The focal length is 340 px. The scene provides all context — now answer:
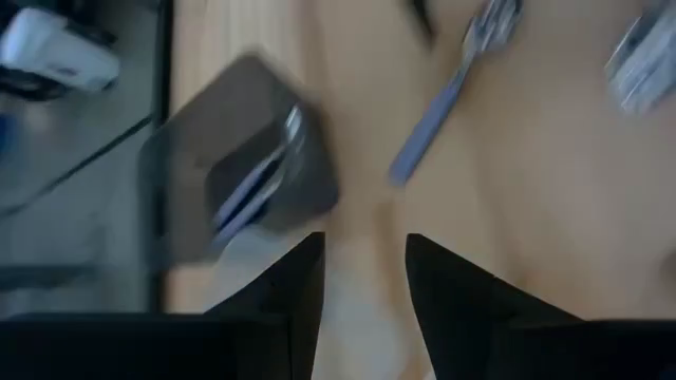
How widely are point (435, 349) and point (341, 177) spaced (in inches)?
9.16

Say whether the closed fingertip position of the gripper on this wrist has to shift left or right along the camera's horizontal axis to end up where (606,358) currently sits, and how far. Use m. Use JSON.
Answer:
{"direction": "right", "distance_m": 0.019}

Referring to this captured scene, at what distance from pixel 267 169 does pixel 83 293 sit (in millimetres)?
2590

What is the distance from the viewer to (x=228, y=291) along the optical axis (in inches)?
14.24

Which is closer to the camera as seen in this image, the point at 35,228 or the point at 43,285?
the point at 43,285

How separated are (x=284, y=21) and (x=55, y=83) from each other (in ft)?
12.321

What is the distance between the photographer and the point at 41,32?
2.320 metres

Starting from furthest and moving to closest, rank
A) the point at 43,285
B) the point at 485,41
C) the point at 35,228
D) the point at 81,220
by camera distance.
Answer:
the point at 35,228
the point at 81,220
the point at 43,285
the point at 485,41

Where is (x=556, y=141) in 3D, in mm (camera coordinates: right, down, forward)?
(140, -34, 221)

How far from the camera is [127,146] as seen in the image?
232.4 centimetres

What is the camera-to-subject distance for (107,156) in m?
2.471

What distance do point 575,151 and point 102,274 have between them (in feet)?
8.564

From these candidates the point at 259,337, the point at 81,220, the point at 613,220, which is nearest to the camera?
the point at 259,337

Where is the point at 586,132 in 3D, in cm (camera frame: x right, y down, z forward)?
(15.5, -3.8, 21.3)

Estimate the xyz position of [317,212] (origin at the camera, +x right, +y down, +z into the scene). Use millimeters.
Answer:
(-20, 17, 300)

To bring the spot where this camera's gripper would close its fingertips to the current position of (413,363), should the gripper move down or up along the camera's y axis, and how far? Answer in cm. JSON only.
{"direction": "down", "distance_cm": 10.2}

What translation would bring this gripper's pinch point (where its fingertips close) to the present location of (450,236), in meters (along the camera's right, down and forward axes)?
(0.069, 0.012, 0.137)

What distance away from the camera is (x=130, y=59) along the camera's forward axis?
260.2cm

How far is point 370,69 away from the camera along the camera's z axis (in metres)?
0.316

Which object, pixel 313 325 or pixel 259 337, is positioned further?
pixel 313 325

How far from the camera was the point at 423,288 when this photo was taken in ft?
0.296

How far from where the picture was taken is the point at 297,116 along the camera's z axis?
0.295 m

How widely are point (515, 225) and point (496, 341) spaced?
18.9 centimetres

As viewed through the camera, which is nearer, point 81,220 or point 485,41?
point 485,41

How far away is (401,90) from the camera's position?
0.960 feet

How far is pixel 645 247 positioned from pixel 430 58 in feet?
0.643

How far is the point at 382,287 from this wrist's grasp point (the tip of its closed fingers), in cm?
16.8
